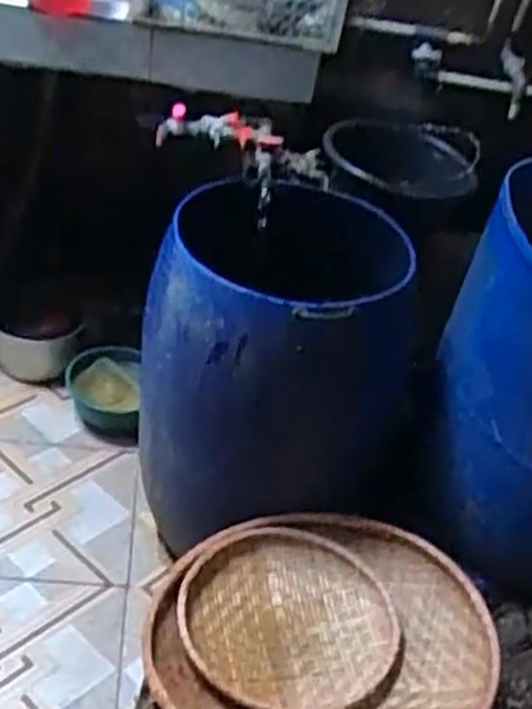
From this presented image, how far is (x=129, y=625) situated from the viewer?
1.69 meters

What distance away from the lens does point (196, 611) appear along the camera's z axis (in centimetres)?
138.8

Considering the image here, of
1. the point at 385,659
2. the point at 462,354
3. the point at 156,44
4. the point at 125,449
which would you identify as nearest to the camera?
the point at 385,659

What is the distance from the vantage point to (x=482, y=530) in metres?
1.58

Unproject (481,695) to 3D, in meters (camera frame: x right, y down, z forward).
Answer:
(0.326, 0.516, 1.253)

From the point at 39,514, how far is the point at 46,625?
11.82 inches

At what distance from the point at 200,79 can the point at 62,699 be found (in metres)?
1.27

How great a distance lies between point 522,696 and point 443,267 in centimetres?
86.8

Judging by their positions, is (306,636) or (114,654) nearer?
(306,636)

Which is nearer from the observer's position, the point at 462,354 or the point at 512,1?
the point at 462,354

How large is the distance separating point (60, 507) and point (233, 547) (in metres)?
0.57

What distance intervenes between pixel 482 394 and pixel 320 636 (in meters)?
0.51

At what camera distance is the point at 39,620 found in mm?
1673

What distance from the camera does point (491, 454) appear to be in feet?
4.97

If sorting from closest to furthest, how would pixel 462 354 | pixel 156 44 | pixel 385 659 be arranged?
1. pixel 385 659
2. pixel 462 354
3. pixel 156 44

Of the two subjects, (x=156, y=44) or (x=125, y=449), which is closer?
(x=156, y=44)

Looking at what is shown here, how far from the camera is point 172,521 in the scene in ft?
6.45

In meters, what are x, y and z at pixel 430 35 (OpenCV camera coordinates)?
(0.400, -0.770, 2.174)

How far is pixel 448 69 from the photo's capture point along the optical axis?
7.416 ft

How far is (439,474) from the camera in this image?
166.7 centimetres

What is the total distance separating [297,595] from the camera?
1.51 metres

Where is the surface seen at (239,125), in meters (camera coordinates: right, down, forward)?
(-0.051, -0.443, 1.738)

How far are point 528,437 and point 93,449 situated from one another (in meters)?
1.05
